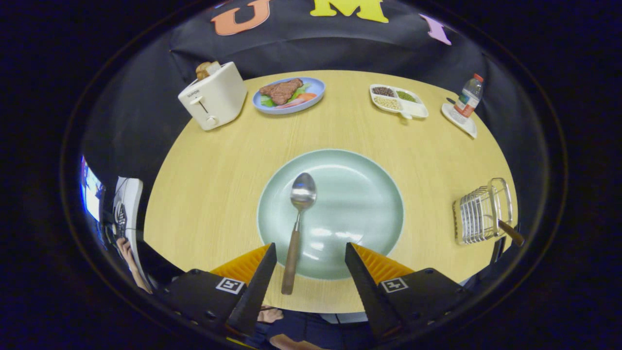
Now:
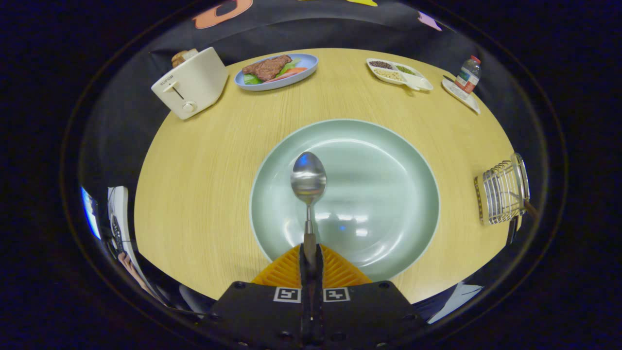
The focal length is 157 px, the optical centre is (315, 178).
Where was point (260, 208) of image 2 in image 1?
[265, 213]
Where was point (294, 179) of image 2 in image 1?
[292, 194]
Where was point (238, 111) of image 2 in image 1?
[253, 131]
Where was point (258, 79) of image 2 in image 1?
[273, 102]
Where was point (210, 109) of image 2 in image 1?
[229, 124]
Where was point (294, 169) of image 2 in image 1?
[293, 186]
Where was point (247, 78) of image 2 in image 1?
[263, 99]
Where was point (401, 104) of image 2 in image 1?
[393, 134]
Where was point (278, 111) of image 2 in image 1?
[287, 136]
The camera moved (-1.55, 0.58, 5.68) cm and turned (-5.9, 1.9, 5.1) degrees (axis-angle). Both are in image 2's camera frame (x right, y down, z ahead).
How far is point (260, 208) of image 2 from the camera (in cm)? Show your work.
Match in image 1: (265, 213)
Lens distortion: too large to triangulate
Depth: about 15.1 cm
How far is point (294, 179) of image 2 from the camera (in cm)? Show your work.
Match in image 1: (292, 194)
Lens distortion: small
Corrected for the turn = (292, 194) rotated by (5.9, -1.9, -5.1) degrees = (288, 180)
Disparity in x = 288 - 294 = -6 px, too small to triangulate
Depth: about 16.9 cm
